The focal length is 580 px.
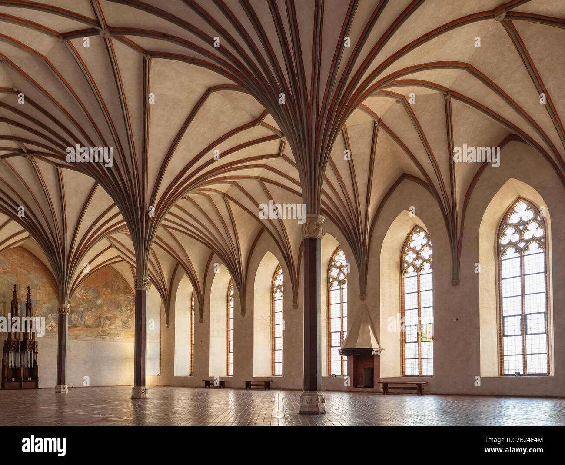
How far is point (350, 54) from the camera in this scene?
1620 cm

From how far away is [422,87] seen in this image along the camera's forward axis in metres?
21.2

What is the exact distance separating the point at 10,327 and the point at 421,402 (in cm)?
3120

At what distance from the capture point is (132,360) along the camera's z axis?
45.8 metres

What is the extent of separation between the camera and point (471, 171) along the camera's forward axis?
24391 millimetres

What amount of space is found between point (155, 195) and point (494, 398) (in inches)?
601

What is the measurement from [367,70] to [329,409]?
9.78 metres

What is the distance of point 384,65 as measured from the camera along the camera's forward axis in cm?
1733

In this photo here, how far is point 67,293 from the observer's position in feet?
105

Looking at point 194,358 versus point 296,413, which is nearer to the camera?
point 296,413

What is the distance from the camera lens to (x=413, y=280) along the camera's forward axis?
1102 inches

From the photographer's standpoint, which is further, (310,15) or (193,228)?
(193,228)

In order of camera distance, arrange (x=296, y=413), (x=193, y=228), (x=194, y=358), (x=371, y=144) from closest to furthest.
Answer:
(x=296, y=413) → (x=371, y=144) → (x=193, y=228) → (x=194, y=358)

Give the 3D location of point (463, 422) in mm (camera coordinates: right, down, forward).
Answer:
(3615, 3793, 11547)

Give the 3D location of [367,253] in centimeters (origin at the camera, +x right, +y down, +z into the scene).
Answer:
(416, 103, 2842)

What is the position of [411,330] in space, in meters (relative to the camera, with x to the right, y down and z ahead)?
(6.13, 4.63, 27.41)

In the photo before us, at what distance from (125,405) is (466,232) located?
15.2m

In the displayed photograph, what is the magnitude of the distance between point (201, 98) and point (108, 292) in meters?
27.6

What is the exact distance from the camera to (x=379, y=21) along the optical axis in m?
15.8

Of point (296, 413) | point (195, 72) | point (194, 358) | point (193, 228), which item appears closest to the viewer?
point (296, 413)

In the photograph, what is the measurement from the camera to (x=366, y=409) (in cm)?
1580

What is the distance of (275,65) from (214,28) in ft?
6.37

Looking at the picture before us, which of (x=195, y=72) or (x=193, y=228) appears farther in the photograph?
(x=193, y=228)
